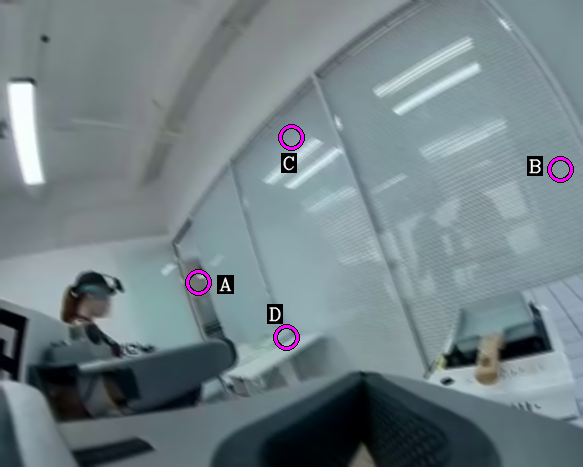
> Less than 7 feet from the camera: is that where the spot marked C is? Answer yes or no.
yes
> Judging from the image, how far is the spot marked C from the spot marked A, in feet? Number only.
8.0
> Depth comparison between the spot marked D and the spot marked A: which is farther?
spot marked A
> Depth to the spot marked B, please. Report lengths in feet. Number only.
1.7
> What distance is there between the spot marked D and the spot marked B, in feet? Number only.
6.3
